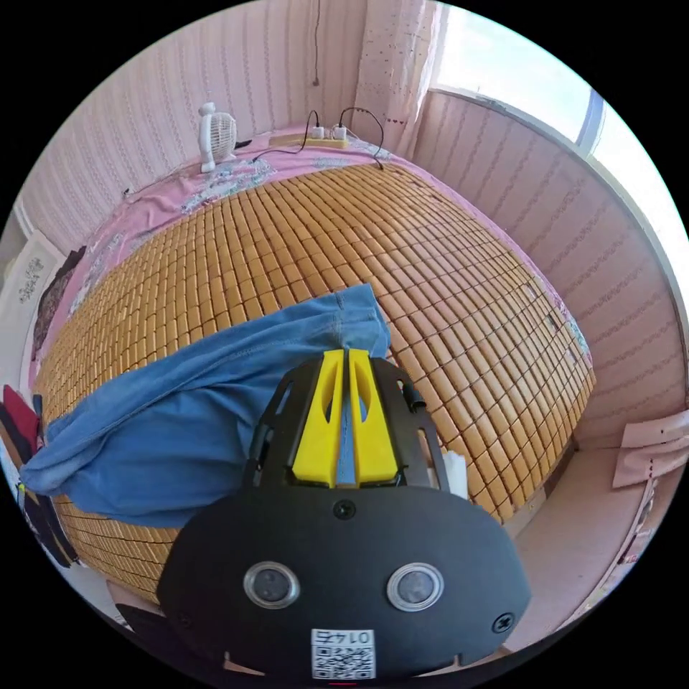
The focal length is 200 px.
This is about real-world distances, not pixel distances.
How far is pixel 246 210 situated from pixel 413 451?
53.7cm

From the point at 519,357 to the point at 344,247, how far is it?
341mm

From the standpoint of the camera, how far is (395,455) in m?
0.06

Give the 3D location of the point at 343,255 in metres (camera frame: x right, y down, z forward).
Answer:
(-0.006, -0.159, 0.310)

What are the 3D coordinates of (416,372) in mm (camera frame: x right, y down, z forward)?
(85, 25, 237)

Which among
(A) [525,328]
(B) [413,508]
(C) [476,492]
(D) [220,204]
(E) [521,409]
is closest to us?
(B) [413,508]

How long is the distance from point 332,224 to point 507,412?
0.43 meters

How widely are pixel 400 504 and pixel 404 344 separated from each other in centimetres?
22.0

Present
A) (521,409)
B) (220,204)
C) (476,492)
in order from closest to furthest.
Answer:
(476,492) < (521,409) < (220,204)

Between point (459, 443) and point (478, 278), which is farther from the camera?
point (478, 278)

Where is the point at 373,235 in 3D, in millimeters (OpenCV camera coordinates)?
(49, -214, 334)

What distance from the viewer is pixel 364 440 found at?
2.68 inches

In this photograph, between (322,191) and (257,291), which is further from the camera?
(322,191)

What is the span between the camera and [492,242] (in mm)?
358

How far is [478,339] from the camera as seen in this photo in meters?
0.26

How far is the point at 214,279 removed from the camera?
290 millimetres

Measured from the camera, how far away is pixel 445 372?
24.1 centimetres

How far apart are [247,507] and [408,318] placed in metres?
0.27

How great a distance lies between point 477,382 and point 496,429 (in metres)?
0.07

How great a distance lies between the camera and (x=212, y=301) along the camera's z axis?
0.896 feet

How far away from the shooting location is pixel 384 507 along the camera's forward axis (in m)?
0.04

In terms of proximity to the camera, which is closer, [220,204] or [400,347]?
[400,347]

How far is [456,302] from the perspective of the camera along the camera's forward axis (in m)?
0.28
